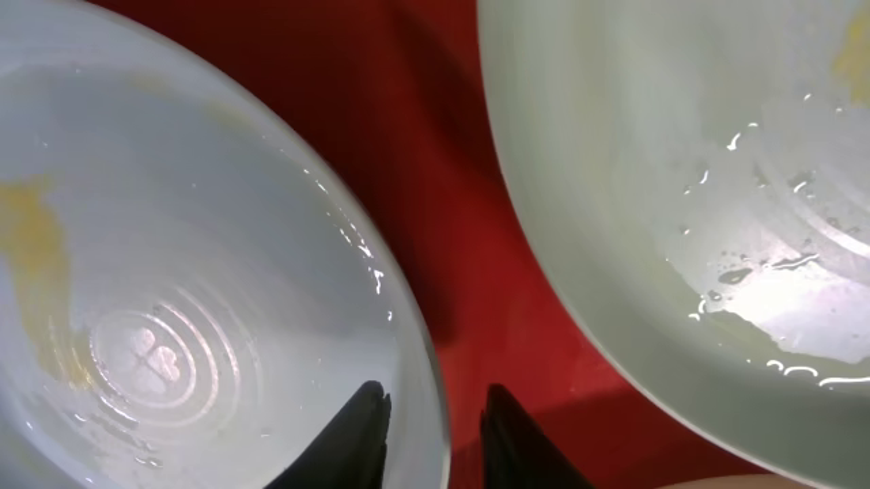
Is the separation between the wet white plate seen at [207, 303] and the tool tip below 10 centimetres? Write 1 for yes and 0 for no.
1

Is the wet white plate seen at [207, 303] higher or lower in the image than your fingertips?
higher

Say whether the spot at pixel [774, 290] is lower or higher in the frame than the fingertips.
higher

